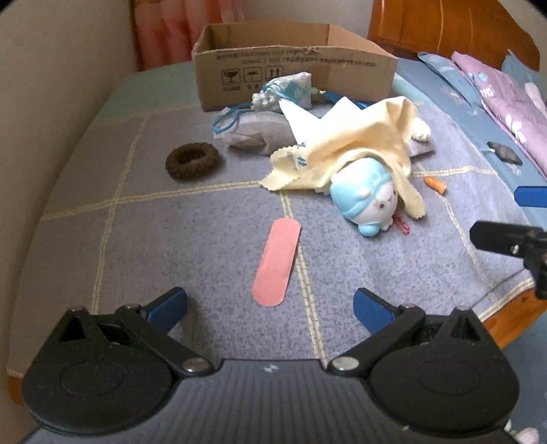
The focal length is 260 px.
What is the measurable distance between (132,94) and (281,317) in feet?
1.322

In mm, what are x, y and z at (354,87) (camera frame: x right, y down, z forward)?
(107, -182, 276)

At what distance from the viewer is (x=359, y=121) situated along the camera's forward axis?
15.2 centimetres

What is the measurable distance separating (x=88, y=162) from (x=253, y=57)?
22.0 centimetres

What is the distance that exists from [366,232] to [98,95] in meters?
0.479

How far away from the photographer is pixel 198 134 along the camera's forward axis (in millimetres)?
248

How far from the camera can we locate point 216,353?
5.17 inches

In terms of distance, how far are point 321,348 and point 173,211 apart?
14.6cm

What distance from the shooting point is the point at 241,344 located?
0.135 metres

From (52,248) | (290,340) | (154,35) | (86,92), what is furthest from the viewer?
(154,35)

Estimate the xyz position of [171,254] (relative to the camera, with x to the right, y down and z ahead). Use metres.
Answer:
(-0.069, 0.017, 0.168)

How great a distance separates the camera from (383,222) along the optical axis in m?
0.167

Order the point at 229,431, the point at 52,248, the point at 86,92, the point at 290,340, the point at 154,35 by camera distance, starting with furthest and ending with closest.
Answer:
the point at 154,35 → the point at 86,92 → the point at 52,248 → the point at 290,340 → the point at 229,431

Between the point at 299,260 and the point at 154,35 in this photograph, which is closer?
the point at 299,260

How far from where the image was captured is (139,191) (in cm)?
20.3

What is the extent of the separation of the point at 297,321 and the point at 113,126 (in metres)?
0.321

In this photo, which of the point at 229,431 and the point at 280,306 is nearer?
the point at 229,431

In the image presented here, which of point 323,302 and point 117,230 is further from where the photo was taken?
point 117,230

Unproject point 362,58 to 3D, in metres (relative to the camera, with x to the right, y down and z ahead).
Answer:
(0.110, -0.206, 0.241)

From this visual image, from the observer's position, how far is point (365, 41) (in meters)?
0.296

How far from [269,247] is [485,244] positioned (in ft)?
0.468

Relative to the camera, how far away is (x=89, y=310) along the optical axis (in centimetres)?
13.9

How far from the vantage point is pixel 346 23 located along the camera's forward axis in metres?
0.865
